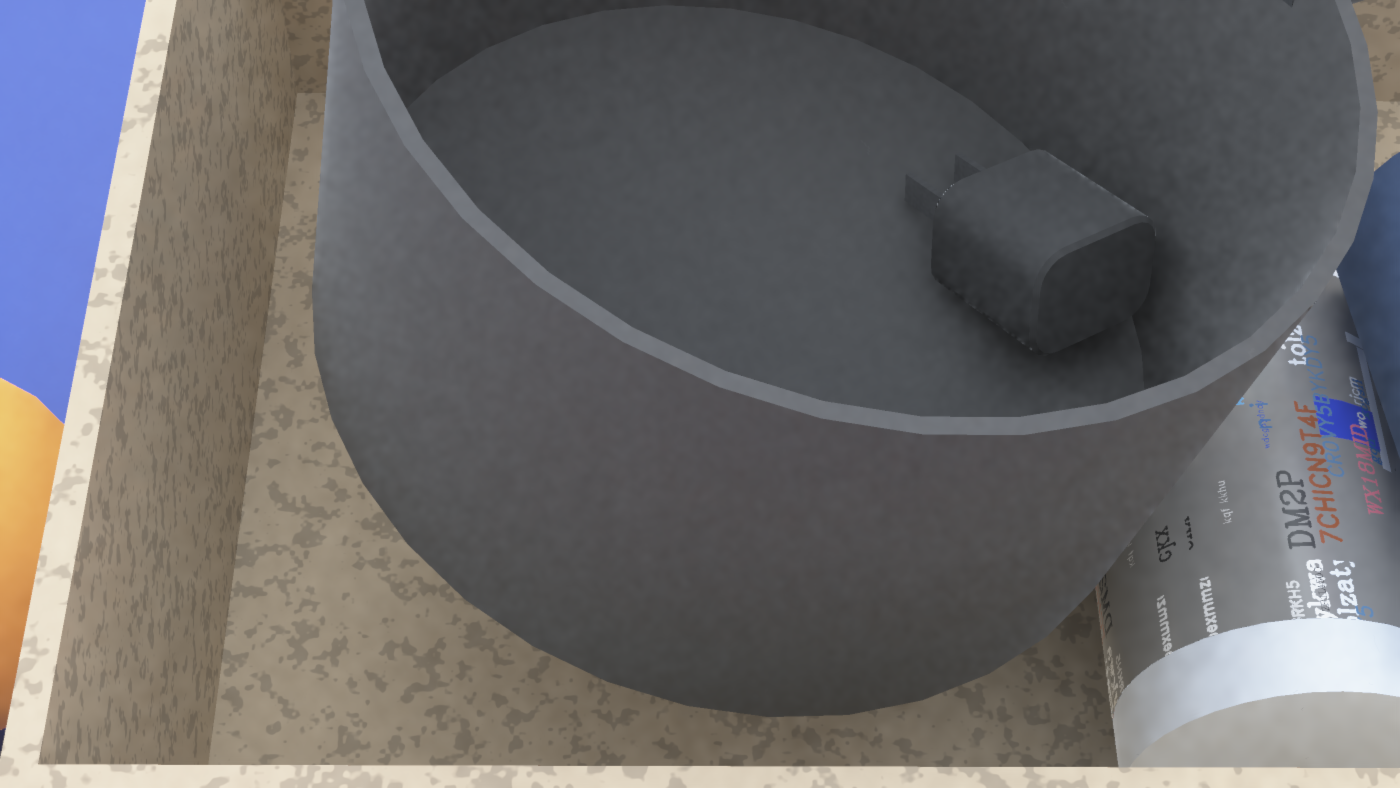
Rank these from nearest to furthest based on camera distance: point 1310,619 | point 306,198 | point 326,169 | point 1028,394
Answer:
point 326,169 < point 1310,619 < point 1028,394 < point 306,198

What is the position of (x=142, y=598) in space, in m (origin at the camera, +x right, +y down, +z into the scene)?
(-0.098, 0.036, 0.412)

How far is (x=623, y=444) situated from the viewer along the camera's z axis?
13.59 inches

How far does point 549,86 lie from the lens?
0.47 meters

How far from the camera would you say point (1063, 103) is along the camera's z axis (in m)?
0.47

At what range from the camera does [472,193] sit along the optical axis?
0.45 meters

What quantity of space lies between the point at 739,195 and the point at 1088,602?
11.8 centimetres

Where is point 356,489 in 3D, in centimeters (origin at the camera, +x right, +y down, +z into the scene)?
(-7.5, 2.1, 51.4)

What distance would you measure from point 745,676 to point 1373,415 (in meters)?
0.14

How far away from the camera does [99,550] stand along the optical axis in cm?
38.0

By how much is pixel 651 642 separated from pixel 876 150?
5.33 inches

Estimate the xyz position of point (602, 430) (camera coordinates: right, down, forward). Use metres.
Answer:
(-0.014, 0.005, 0.345)

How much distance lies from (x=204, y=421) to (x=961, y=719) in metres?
0.17

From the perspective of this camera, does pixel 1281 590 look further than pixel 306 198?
No

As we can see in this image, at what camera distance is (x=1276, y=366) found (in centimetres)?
45.6

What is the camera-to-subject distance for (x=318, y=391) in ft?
1.74

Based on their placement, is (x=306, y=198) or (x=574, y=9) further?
(x=306, y=198)

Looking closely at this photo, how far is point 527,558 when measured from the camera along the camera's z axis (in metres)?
0.38

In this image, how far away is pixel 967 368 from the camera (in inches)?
17.80

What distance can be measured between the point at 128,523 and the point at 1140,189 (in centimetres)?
20.3

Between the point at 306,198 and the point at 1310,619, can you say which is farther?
the point at 306,198

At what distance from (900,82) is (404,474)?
15.3 centimetres

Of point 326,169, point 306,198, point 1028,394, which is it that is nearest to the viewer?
point 326,169
